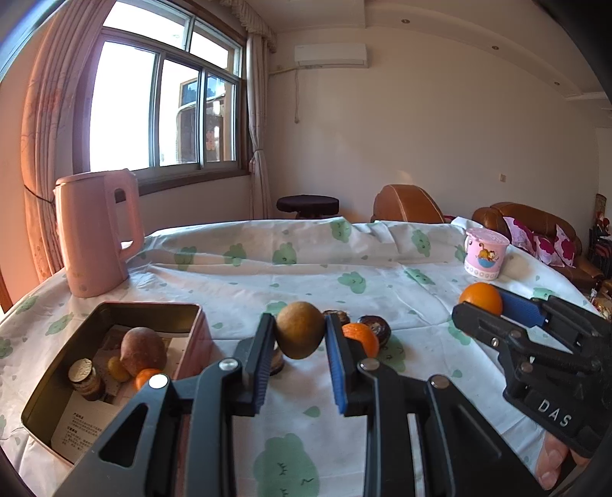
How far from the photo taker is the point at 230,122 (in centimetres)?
193.9

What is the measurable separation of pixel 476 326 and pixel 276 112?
2763 mm

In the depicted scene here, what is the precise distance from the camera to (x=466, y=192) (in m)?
2.053

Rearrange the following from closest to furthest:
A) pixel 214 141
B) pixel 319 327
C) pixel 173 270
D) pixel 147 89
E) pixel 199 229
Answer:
pixel 319 327
pixel 173 270
pixel 199 229
pixel 147 89
pixel 214 141

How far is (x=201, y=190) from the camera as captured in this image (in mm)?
1616

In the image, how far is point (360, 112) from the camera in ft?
6.757

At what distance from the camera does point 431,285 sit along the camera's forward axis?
1.138ft

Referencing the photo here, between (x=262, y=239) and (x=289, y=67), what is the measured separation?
2.646 meters

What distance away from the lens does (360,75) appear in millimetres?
1876

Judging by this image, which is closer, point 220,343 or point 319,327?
point 319,327

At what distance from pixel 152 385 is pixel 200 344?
0.478 feet

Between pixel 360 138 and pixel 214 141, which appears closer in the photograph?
pixel 214 141

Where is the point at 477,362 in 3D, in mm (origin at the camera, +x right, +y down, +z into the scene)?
(196, 111, 184)

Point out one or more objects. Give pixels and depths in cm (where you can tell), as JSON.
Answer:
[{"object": "brown round fruit", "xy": [300, 330], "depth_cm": 10.5}, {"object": "big orange", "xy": [481, 299], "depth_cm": 11.5}, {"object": "russet fruit", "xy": [142, 350], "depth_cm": 16.0}, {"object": "open tin box", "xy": [46, 401]}]

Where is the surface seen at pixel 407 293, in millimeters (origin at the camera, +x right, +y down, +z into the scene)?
(162, 48, 321)

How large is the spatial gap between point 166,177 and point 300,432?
1.594m

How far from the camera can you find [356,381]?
7.4 cm

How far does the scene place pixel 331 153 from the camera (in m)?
2.312
